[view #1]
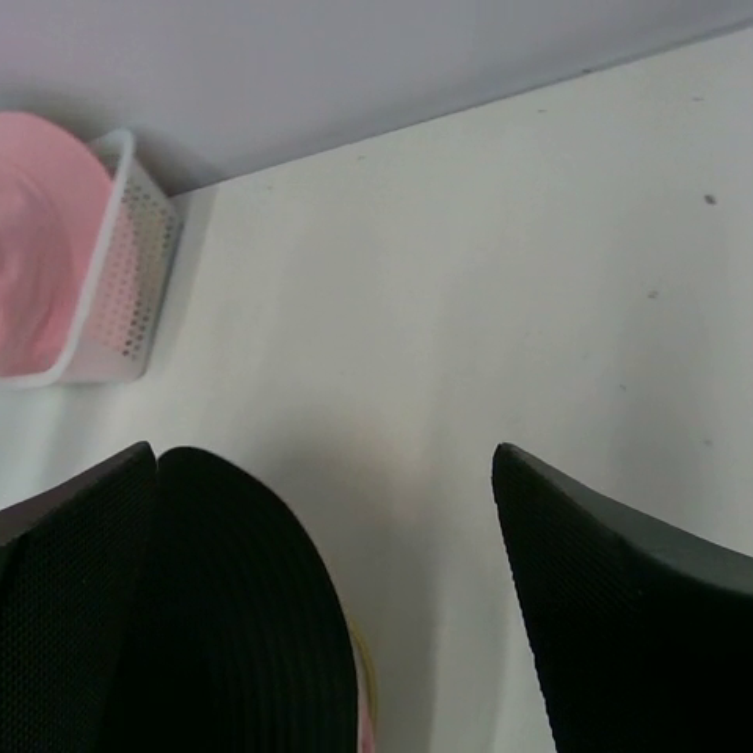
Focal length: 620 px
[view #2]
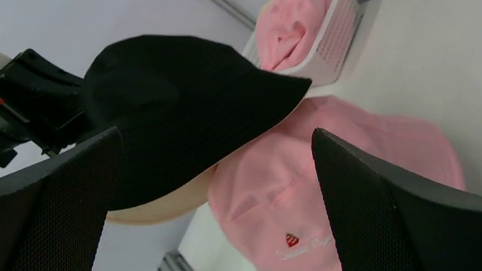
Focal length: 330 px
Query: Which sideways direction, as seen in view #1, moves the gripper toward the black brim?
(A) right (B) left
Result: (B)
